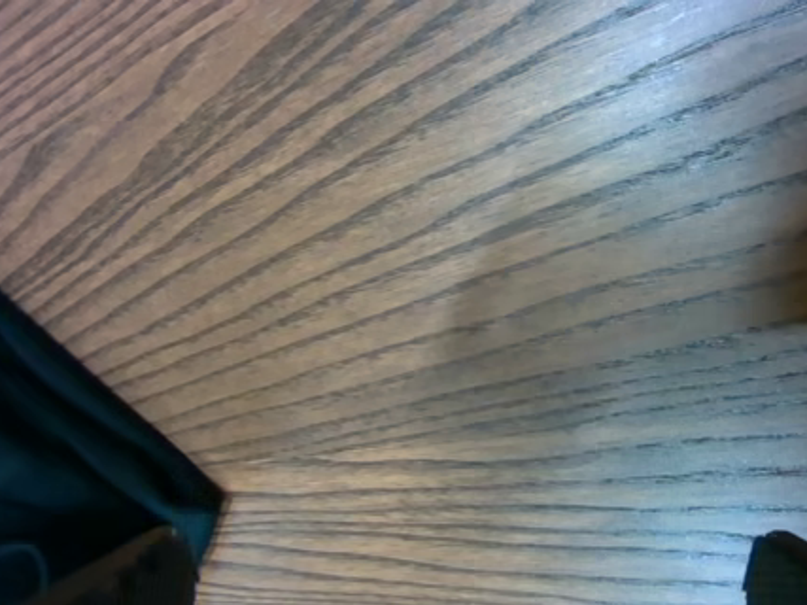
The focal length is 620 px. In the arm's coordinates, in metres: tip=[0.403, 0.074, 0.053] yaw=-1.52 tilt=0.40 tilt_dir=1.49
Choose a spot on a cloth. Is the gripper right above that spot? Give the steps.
Cloth: at (27, 473)
Spot straight below the gripper: (569, 395)
Error right in the picture: about -0.209 m
Error up in the picture: about -0.070 m
Picture right, in the arm's axes = (cos(yaw), sin(yaw)) = (cos(-1.52), sin(-1.52)) = (0.051, -0.999)
Picture up, in the arm's axes = (-sin(yaw), cos(yaw)) = (0.999, 0.051)
Move = error right * picture right + error up * picture up = -0.209 * (0.051, -0.999) + (-0.070) * (0.999, 0.051) = (-0.081, 0.205) m
Goal = tip + move = (0.403, 0.074) + (-0.081, 0.205) = (0.322, 0.279) m
Length of the move = sqrt((-0.081)^2 + 0.205^2) = 0.220 m
Lined up (within 0.02 m)? 0.220 >= 0.02, so no
